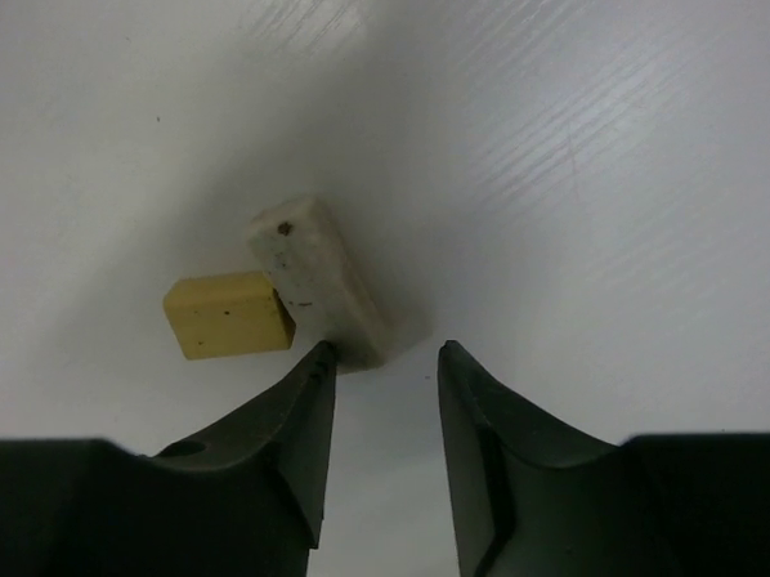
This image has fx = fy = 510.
Operator: Determine whether the dark-speckled white block near (319, 281) is positioned to the right of the gripper in the frame. Answer yes or no.
Robot: no
Operator: Sideways move to line up with the yellow block near (227, 314), please. In centimeters, please.
Robot: 4.3 left
